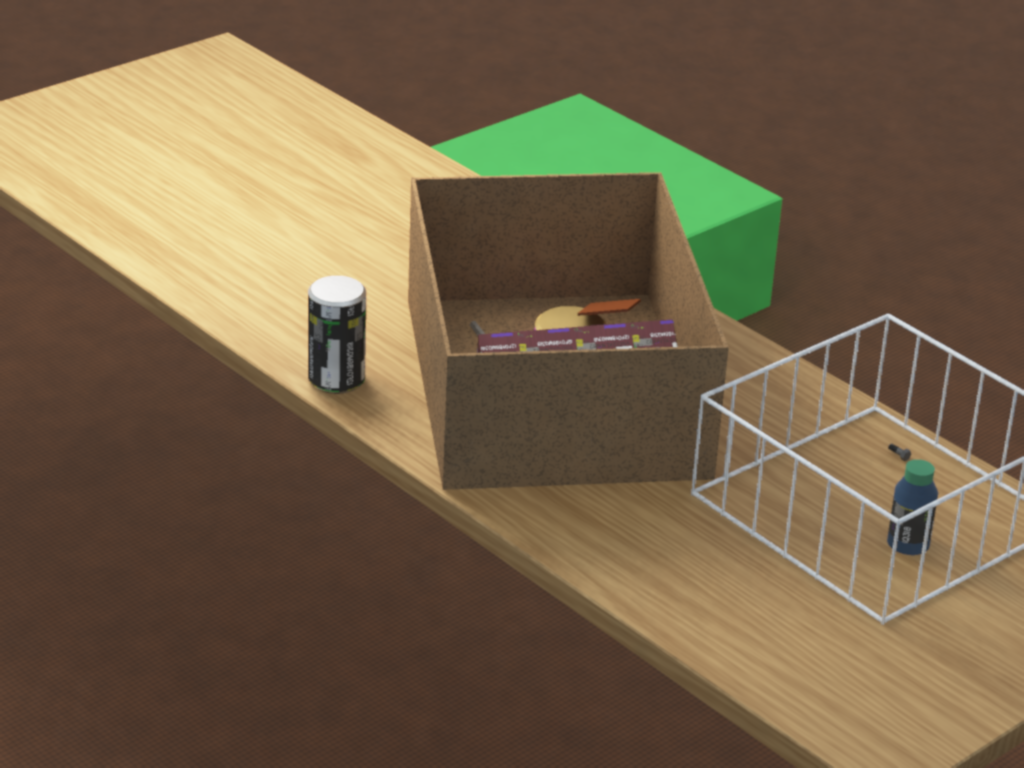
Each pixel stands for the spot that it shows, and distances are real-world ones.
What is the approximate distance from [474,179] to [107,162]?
1.999 ft

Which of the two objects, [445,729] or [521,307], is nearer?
[521,307]

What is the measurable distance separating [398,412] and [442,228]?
10.67 inches

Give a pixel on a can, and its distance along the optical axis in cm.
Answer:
(337, 334), 279.5 cm

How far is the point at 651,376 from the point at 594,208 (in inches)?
15.58

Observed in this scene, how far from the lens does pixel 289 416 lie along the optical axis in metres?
4.273

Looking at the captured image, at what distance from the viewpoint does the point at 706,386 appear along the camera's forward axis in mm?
2661

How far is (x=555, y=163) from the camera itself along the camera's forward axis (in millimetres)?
4605

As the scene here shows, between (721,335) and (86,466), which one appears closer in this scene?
(721,335)

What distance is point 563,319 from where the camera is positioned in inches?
115.35

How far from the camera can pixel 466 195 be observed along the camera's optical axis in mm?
2950

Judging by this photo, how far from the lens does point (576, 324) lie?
9.585 feet

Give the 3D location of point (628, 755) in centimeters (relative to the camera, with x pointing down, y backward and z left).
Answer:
(53.2, -356.4, -16.7)

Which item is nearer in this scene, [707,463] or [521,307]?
[707,463]

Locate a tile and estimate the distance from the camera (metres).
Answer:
(609,307), 2.921 metres

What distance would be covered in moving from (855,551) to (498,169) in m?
2.165

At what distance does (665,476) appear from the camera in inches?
107.01

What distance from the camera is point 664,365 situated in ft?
8.661

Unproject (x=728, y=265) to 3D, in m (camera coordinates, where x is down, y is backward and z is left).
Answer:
(-0.215, -4.510, -0.392)
